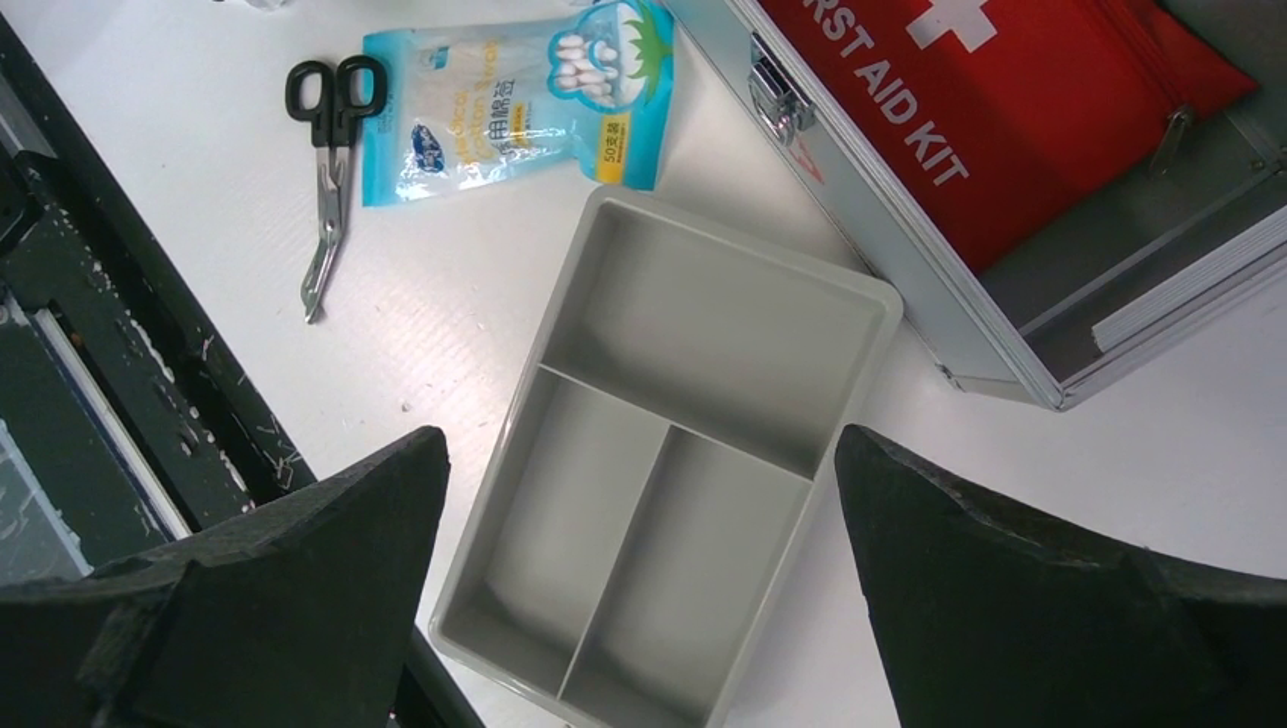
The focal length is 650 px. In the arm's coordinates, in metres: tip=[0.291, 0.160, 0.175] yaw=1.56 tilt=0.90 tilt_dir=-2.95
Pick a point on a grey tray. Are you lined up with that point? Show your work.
Grey tray: at (712, 342)
Going straight down, the gripper lands at: (727, 394)
Error right in the picture: about -0.007 m
Error up in the picture: about 0.025 m
Picture right, in the arm's axes = (cos(yaw), sin(yaw)) = (cos(1.56), sin(1.56)) = (0.011, 1.000)
Picture up, in the arm's axes = (-sin(yaw), cos(yaw)) = (-1.000, 0.011)
Move = error right * picture right + error up * picture up = -0.007 * (0.011, 1.000) + 0.025 * (-1.000, 0.011) = (-0.025, -0.007) m
New position = tip + move = (0.291, 0.160) + (-0.025, -0.007) = (0.266, 0.153) m
Distance to move = sqrt((-0.025)^2 + (-0.007)^2) = 0.026 m
Lined up (within 0.02 m)? 0.026 >= 0.02, so no
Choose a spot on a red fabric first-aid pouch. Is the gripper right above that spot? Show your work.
Red fabric first-aid pouch: at (1011, 97)
Going straight down, the gripper lands at: (727, 394)
Error right in the picture: about 0.114 m
Error up in the picture: about 0.117 m
Picture right, in the arm's axes = (cos(yaw), sin(yaw)) = (cos(1.56), sin(1.56)) = (0.011, 1.000)
Picture up, in the arm's axes = (-sin(yaw), cos(yaw)) = (-1.000, 0.011)
Move = error right * picture right + error up * picture up = 0.114 * (0.011, 1.000) + 0.117 * (-1.000, 0.011) = (-0.116, 0.115) m
New position = tip + move = (0.291, 0.160) + (-0.116, 0.115) = (0.175, 0.275) m
Distance to move = sqrt((-0.116)^2 + 0.115^2) = 0.163 m
Lined up (within 0.02 m)? 0.163 >= 0.02, so no
